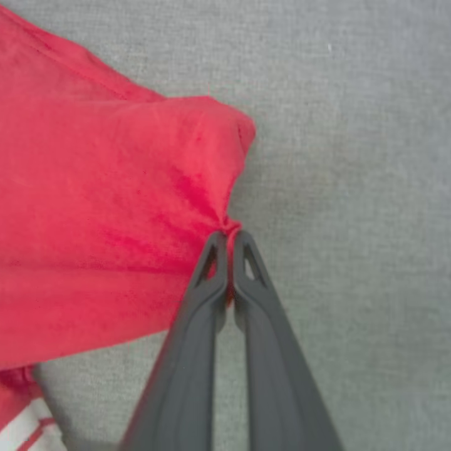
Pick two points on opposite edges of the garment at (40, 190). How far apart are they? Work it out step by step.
True size ~ 17.5 cm
Opposite edges: (40, 29), (40, 361)
Apparent size = 361 - 29 = 332 px
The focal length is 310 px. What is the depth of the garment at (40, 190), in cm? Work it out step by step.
Distance from the camera = focal length * true size / apparent size = 310 * 17.5 / 332 = 16.3 cm
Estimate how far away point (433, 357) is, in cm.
15.0
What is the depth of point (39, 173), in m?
0.155
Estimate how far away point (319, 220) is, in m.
0.154
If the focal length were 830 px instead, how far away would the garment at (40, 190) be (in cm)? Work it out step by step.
Distance from the camera = focal length * true size / apparent size = 830 * 17.5 / 332 = 43.8 cm
